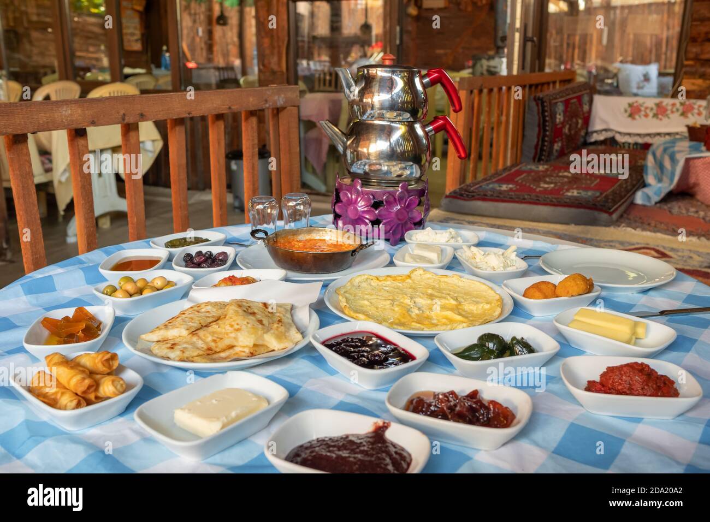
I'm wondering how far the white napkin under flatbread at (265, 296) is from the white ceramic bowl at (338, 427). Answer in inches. 12.8 in
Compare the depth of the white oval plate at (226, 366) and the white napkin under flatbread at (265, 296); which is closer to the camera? the white oval plate
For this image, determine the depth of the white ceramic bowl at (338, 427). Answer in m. 1.061 m
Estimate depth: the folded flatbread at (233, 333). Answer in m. 1.208 m
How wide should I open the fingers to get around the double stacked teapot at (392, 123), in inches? 10.6 in
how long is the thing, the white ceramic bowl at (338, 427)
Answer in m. 0.168 m
